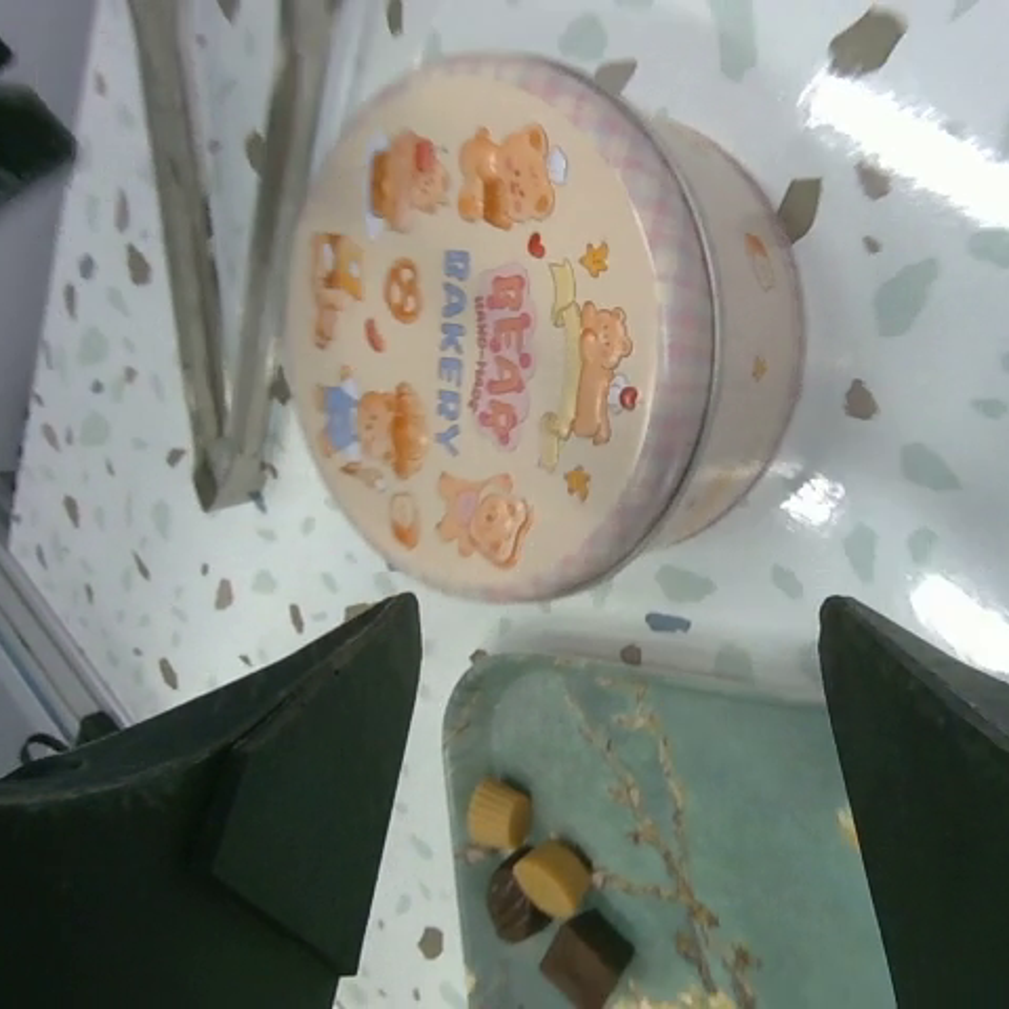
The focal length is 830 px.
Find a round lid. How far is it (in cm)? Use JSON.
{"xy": [499, 314], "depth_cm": 19.2}
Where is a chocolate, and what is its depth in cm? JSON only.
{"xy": [518, 919], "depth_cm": 30.1}
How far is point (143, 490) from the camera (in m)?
0.423
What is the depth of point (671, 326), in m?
0.171
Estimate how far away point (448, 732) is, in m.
0.301
